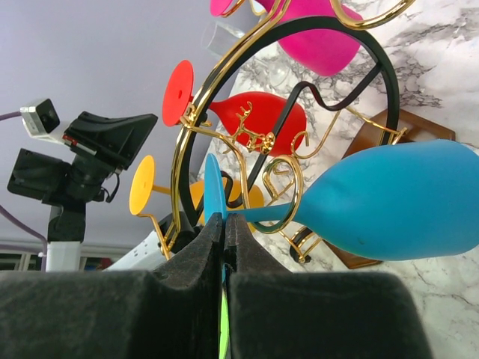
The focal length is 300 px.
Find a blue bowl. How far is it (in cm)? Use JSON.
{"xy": [404, 197], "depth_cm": 16.5}
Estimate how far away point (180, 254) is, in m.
0.092
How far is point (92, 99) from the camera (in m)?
0.714
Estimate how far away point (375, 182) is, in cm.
17.1
